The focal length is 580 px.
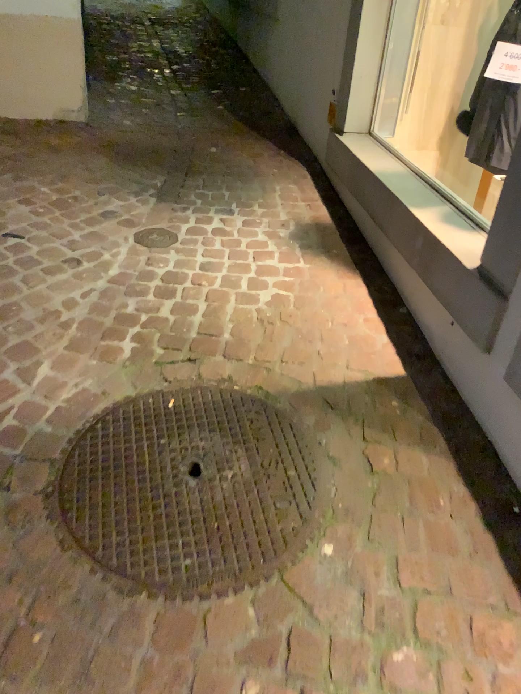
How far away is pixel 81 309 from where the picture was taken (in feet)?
6.86

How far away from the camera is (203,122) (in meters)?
4.09

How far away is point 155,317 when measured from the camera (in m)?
2.11

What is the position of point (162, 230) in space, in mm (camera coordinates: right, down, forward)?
(-444, -502, 2650)

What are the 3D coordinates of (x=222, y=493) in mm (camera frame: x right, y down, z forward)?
(-96, 399, 1491)

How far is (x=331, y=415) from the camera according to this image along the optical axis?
5.77 feet

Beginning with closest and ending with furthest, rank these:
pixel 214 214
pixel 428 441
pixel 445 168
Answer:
pixel 428 441 → pixel 214 214 → pixel 445 168

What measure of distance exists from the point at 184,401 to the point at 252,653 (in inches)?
30.9

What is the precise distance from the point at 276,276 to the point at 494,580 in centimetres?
142

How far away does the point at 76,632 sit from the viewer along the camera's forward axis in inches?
46.3

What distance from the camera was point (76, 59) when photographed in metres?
3.50

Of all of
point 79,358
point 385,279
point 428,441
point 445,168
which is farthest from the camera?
point 445,168

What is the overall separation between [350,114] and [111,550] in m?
2.42

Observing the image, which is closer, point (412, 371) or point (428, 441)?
point (428, 441)

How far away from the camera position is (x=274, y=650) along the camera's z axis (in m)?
1.17

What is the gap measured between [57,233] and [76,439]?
120 centimetres

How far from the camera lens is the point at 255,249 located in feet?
8.43

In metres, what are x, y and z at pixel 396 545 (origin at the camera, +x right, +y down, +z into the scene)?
(0.33, 0.50, 1.39)

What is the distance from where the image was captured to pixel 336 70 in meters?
3.01

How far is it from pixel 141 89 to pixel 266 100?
3.25ft

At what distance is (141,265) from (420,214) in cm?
112

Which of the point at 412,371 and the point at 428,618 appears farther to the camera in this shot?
the point at 412,371

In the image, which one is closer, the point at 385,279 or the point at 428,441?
the point at 428,441
